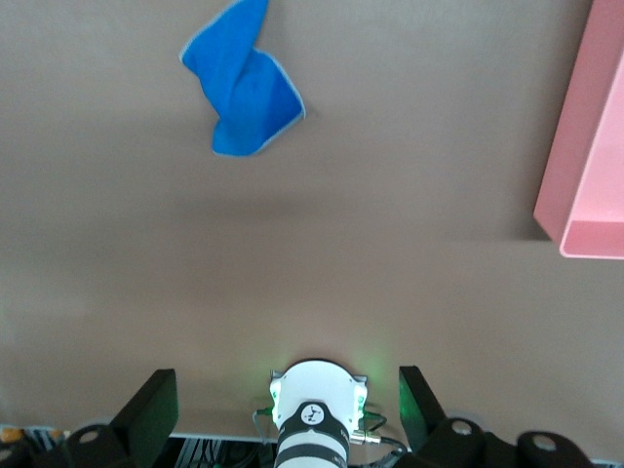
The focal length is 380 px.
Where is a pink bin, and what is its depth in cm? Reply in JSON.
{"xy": [562, 210], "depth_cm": 47.1}
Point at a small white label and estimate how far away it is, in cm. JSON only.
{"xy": [313, 414], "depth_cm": 61.7}
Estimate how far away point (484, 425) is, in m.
0.76
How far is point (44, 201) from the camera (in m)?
0.62
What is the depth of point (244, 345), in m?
0.72
